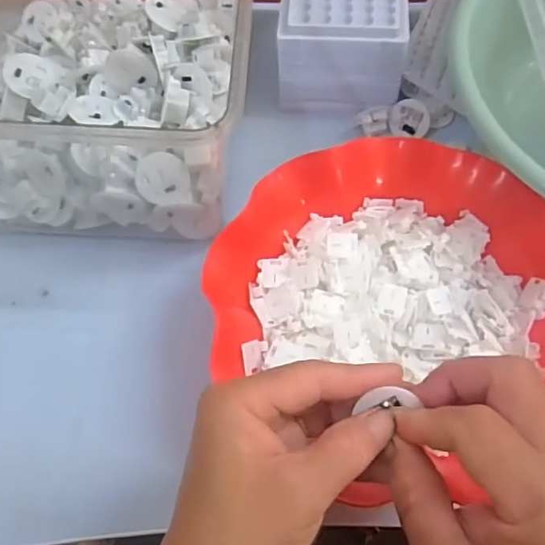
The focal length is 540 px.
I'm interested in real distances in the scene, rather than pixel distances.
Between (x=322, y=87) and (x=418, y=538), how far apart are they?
13.82 inches

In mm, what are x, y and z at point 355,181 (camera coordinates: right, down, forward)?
(57, -62, 373)

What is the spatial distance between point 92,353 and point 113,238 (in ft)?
0.294

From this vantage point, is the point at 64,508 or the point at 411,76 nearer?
the point at 64,508

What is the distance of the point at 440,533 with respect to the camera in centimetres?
19.7

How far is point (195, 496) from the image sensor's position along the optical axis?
7.99 inches

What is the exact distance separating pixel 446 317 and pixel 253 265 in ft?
0.419

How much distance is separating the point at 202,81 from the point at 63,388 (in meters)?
0.219

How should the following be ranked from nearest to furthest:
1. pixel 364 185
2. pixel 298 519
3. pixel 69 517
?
pixel 298 519 → pixel 69 517 → pixel 364 185

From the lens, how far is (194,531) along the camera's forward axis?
0.648 ft

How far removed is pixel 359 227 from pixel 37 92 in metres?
0.232

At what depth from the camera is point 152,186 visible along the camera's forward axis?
34.7 cm

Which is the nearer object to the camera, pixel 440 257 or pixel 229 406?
pixel 229 406

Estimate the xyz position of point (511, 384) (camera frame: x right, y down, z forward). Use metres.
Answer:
(0.093, 0.044, 0.208)

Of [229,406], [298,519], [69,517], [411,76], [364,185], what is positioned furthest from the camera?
[411,76]

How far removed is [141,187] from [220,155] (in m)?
0.053

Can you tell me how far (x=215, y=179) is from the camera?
356 millimetres

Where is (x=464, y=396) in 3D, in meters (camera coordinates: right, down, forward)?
(0.080, 0.052, 0.223)

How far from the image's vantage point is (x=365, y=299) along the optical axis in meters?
0.343

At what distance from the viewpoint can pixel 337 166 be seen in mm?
370

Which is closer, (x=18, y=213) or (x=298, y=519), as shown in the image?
(x=298, y=519)

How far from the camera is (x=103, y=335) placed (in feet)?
1.241

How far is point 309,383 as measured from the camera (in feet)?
0.752
